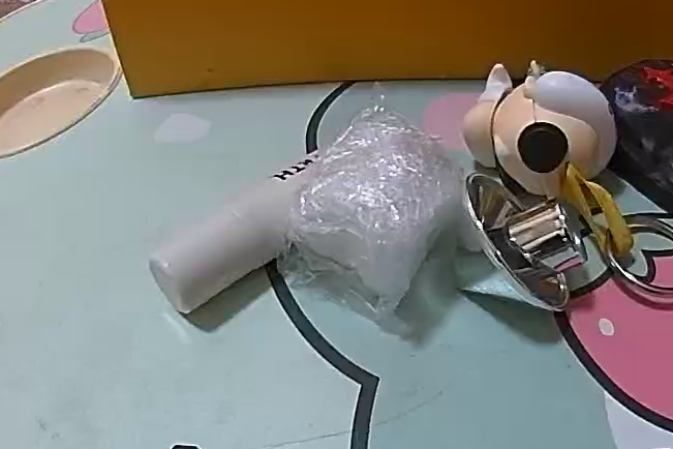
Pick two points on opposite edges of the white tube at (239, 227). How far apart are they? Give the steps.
True size ≈ 1.6 cm
Edges: (226, 206), (264, 265)
Size in pixels = √((264 − 226)² + (265 − 206)²) = 70 px
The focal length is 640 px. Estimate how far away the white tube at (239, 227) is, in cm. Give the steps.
Depth = focal length × true size ÷ size in pixels = 640 × 1.6 ÷ 70 = 14.6 cm
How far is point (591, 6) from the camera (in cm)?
18.6
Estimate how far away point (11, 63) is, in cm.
23.5
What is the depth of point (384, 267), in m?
0.130
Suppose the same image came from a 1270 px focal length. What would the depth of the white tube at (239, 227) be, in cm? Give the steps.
Depth = focal length × true size ÷ size in pixels = 1270 × 1.6 ÷ 70 = 29.0 cm
